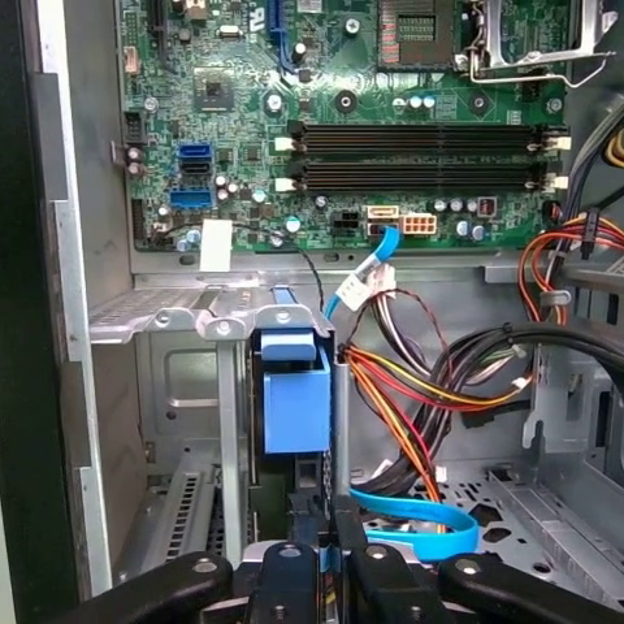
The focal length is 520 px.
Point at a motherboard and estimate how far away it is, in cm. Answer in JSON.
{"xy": [317, 122], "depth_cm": 28.2}
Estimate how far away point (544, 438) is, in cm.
27.8
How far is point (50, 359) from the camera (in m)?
0.138
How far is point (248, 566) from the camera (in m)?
0.110
